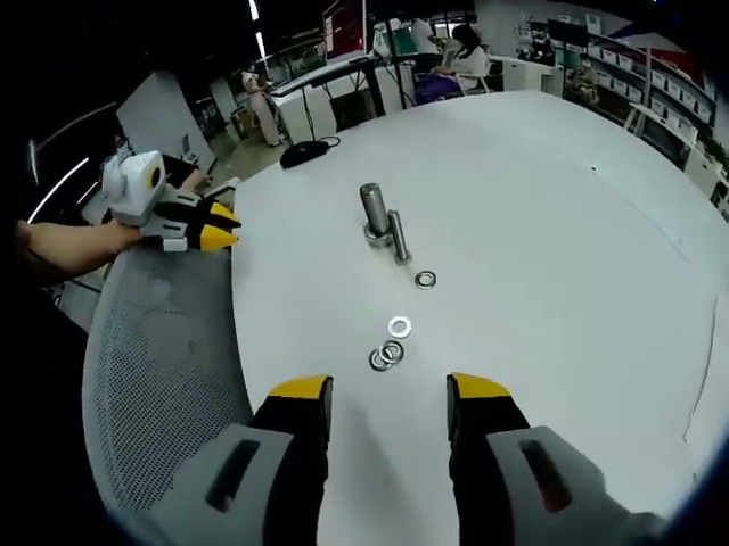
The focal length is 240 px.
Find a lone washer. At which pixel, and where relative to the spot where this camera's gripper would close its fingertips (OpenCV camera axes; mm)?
[425, 279], offset (32, -48, 90)

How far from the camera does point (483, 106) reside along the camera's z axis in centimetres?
50.2

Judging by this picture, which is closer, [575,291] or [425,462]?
[425,462]

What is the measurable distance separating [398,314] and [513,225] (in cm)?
16.1

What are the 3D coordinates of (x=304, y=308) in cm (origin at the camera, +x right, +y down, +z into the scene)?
(-7.3, 3.8, 22.9)

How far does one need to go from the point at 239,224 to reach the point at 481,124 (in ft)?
1.64

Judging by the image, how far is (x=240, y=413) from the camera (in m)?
0.18

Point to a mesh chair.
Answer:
(160, 375)

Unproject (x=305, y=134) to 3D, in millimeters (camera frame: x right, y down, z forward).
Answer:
(-638, -1201, 1802)

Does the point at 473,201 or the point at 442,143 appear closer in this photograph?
the point at 473,201

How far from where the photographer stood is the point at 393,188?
319 millimetres

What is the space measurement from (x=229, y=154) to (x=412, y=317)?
5645mm

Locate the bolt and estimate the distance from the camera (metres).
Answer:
(374, 212), 0.223 metres

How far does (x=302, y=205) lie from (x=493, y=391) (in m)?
0.35

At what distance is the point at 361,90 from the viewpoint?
1578 millimetres

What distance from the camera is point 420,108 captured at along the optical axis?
54.8 centimetres

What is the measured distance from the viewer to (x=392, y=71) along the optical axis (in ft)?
4.81

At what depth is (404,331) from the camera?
0.629 ft

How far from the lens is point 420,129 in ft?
1.45

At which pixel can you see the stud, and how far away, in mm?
[399,237], 209 mm

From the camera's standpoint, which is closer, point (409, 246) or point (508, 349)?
point (508, 349)
